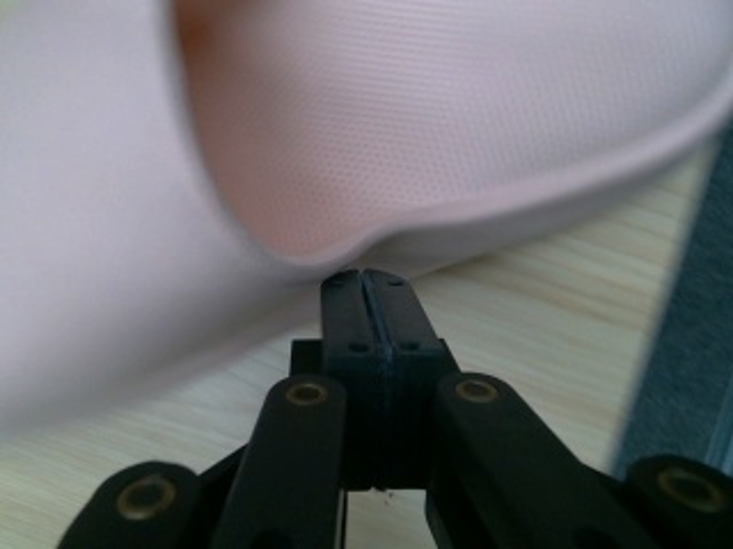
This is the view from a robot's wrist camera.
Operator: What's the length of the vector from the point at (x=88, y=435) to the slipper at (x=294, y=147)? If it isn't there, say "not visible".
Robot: 11.4 cm or so.
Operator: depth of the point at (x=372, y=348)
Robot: Its depth is about 8.3 cm.
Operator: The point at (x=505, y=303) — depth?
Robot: 16.0 cm or so.
